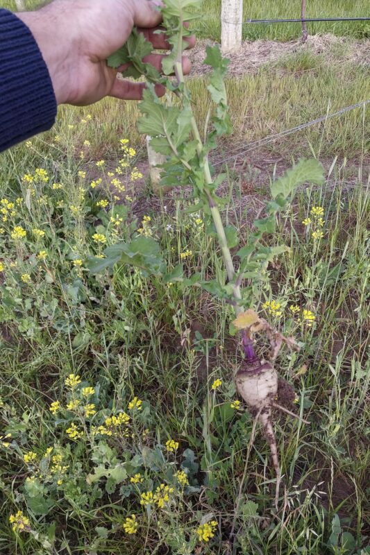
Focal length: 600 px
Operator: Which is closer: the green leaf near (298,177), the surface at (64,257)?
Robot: The green leaf near (298,177)
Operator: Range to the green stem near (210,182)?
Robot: 64.0cm
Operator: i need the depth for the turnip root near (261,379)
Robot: 67.4cm
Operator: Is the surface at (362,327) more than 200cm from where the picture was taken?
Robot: No
